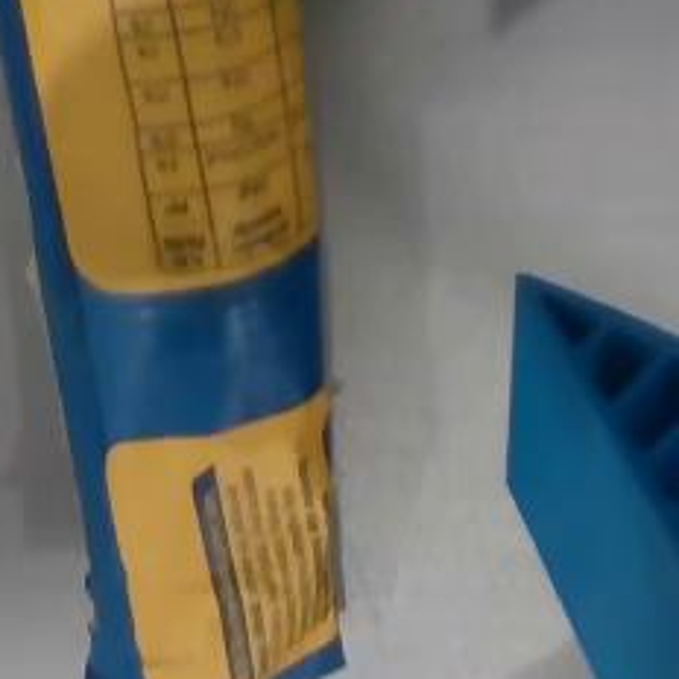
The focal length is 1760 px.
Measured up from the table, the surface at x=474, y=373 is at 0 inches.
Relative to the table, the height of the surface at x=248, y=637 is 1 inch.
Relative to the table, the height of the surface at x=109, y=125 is 1 inch.
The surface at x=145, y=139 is 1 inch above the table.
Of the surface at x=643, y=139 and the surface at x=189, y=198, the surface at x=189, y=198 is higher.
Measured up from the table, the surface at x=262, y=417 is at 1 inch.
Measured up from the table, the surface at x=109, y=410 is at 1 inch.
